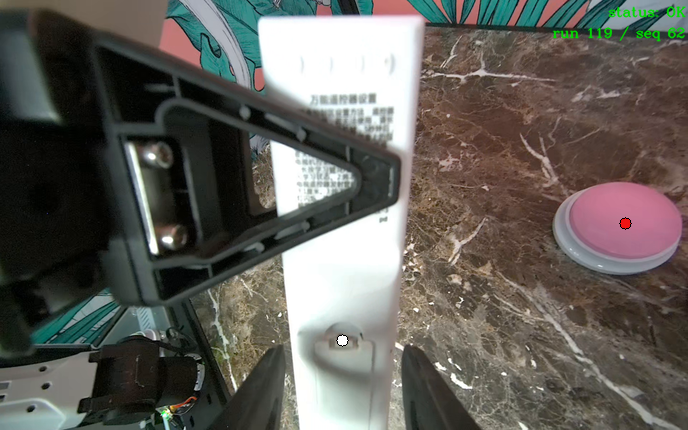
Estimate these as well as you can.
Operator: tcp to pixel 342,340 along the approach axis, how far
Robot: roughly 0.8 centimeters
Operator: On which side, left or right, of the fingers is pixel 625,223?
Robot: right
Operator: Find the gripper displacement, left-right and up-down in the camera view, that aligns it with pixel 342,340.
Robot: right: 0.2 centimeters, up: 0.1 centimeters
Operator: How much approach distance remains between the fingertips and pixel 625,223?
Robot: roughly 13.3 centimeters
